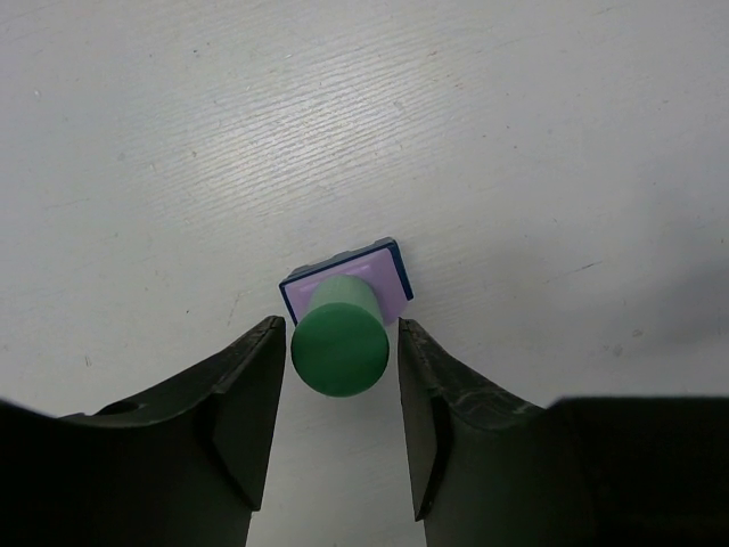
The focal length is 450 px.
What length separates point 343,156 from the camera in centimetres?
24.9

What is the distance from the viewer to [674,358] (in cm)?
26.9

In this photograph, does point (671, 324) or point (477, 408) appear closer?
point (477, 408)

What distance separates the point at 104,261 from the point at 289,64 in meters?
0.153

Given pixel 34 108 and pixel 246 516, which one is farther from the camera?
pixel 34 108

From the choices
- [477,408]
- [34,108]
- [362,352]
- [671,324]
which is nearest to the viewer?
[477,408]

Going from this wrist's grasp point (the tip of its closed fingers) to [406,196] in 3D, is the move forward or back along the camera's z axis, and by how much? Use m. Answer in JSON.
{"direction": "forward", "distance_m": 0.103}

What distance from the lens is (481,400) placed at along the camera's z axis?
7.9 cm

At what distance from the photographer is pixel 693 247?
259 mm

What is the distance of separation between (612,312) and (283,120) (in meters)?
0.222

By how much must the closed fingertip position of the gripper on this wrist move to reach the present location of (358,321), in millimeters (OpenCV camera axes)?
(6, -3, -12)

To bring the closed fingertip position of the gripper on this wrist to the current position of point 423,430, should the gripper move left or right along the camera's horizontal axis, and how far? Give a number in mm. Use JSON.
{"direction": "right", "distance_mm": 20}

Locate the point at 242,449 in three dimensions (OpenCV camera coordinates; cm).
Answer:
(-2.5, 3.8, 9.9)

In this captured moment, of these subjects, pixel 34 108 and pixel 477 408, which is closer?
pixel 477 408

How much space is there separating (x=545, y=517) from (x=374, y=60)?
24.4cm

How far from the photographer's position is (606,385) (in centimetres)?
27.1

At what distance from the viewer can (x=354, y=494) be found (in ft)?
0.917

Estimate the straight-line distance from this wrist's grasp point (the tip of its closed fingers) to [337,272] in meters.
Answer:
0.053

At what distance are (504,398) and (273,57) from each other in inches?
8.84

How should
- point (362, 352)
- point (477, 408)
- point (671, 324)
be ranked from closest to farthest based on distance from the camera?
point (477, 408), point (362, 352), point (671, 324)

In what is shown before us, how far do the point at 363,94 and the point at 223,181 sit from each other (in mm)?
92

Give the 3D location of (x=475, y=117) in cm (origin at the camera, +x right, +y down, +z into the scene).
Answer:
(6.6, -8.9, 24.7)

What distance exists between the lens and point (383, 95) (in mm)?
245

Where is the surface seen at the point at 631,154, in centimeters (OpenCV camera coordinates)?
(15.6, -7.0, 25.1)

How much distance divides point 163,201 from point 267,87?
0.282 feet

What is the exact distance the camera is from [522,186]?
9.95 inches

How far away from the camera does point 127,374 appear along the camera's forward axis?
266 millimetres
